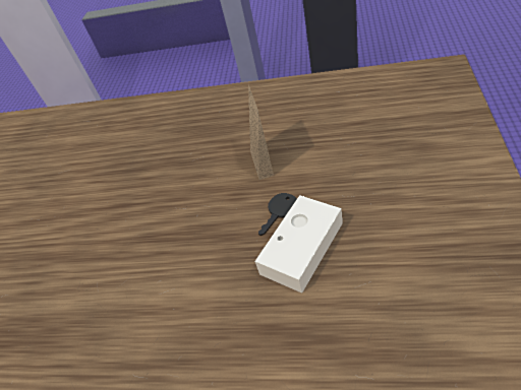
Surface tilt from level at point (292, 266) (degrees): 0
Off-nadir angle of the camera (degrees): 43
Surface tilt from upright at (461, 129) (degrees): 90
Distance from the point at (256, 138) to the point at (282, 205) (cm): 7
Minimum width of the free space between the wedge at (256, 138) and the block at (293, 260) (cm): 6
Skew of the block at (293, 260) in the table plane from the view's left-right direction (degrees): 58
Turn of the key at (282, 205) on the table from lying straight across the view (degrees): 54
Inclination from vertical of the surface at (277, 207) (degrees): 89
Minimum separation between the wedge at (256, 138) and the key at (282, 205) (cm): 3
